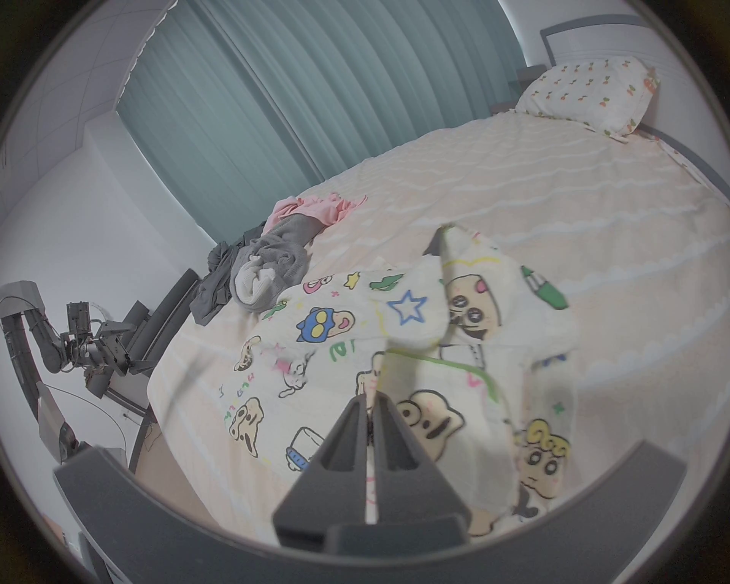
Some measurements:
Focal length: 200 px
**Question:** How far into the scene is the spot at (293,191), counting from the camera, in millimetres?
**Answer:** 1511

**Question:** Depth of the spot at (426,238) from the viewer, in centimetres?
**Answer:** 25.0

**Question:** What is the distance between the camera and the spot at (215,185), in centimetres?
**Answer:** 148.1

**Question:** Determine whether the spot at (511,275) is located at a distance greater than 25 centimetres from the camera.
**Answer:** nope

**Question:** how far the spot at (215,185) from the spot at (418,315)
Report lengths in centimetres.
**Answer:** 228.0

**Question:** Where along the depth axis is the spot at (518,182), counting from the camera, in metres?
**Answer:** 0.238

